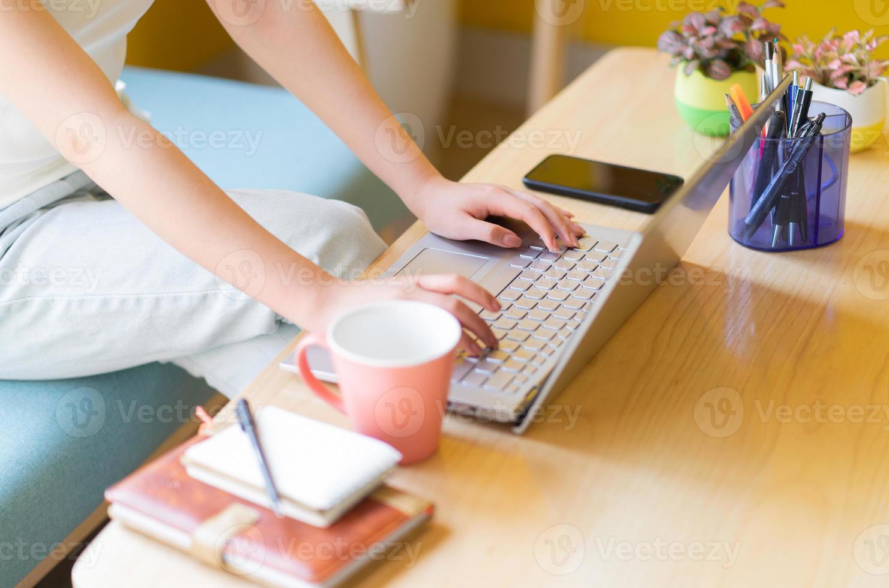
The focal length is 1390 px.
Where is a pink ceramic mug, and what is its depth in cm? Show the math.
Position in the image: (389, 371)
Opposite edges: (359, 307), (428, 455)
Span in pixels = √((428 − 359)² + (455 − 307)²) = 163 px
True span ≈ 10.8 cm
Distance from the camera = focal length × true span ÷ span in pixels = 1390 × 10.8 ÷ 163 = 92.1 cm
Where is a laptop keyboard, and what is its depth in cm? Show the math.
Position in the image: (539, 311)
Opposite edges: (476, 386), (599, 242)
Span in pixels = √((599 − 476)² + (386 − 242)²) = 189 px
True span ≈ 14.3 cm
Distance from the camera = focal length × true span ÷ span in pixels = 1390 × 14.3 ÷ 189 = 105.2 cm
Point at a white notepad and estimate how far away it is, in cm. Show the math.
Position in the image: (294, 465)
Opposite edges: (182, 456), (390, 473)
Span in pixels = √((390 − 182)² + (473 − 456)²) = 209 px
True span ≈ 13.3 cm
Distance from the camera = focal length × true span ÷ span in pixels = 1390 × 13.3 ÷ 209 = 88.5 cm
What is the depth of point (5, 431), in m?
1.240
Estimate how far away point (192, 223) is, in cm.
105.8
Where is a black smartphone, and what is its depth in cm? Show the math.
Position in the image: (602, 182)
Opposite edges: (526, 175), (674, 191)
Span in pixels = √((674 − 526)² + (191 − 175)²) = 149 px
True span ≈ 13.5 cm
Distance from the camera = focal length × true span ÷ span in pixels = 1390 × 13.5 ÷ 149 = 125.9 cm
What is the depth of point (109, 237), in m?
1.220
